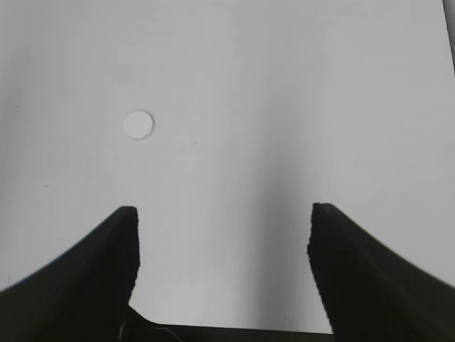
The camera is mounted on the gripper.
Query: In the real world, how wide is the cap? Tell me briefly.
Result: Best guess: 4.3 cm.
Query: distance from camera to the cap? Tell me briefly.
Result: Close to 47.3 cm.
